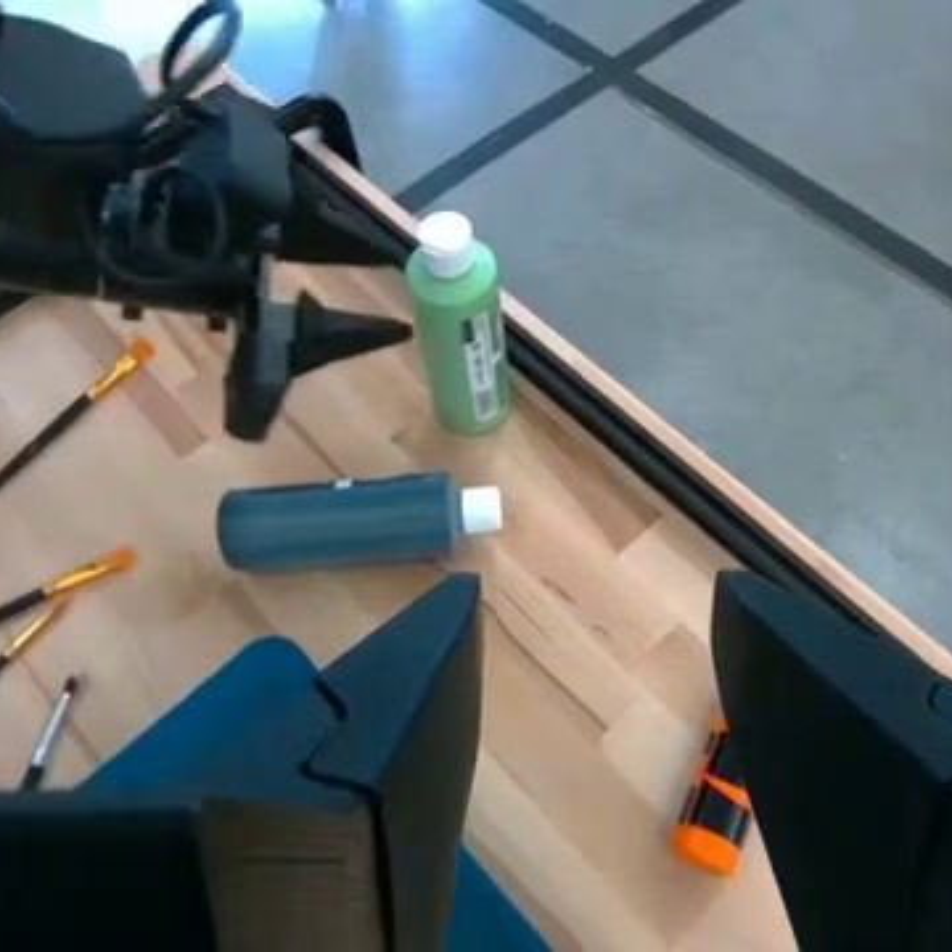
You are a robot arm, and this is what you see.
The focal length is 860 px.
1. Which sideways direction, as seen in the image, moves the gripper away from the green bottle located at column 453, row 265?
Right
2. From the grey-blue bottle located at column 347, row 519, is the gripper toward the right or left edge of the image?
Right
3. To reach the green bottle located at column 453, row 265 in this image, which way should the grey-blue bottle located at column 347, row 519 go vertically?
Up
